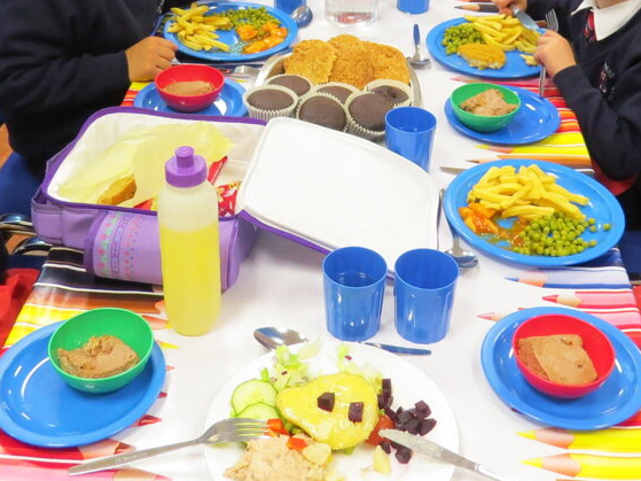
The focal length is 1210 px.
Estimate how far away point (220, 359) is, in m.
1.190
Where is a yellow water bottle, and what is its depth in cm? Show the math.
Location: (189, 243)
Edge pixels: (186, 147), (194, 333)
Size in the image = √((194 − 186)² + (333 − 147)²) = 186 px
Physical size ≈ 18.0 cm
Distance from the camera = focal length × physical size ÷ size in the image = 1210 × 18.0 ÷ 186 = 117.1 cm
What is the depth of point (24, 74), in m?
1.767
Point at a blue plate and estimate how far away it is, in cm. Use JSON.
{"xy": [59, 402], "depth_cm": 113.3}
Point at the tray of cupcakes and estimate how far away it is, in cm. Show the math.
Location: (335, 85)
Edge pixels: (244, 95), (417, 84)
Size in the image = √((417 − 244)² + (95 − 84)²) = 173 px
Physical size ≈ 23.2 cm
Distance from the camera = focal length × physical size ÷ size in the image = 1210 × 23.2 ÷ 173 = 162.3 cm
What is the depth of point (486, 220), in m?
1.389
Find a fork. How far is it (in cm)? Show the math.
Location: (209, 436)
Edge pixels: (67, 472), (265, 423)
Size in the image = √((265 − 67)² + (472 − 423)²) = 204 px
Physical size ≈ 18.3 cm
Distance from the camera = focal length × physical size ÷ size in the image = 1210 × 18.3 ÷ 204 = 108.5 cm
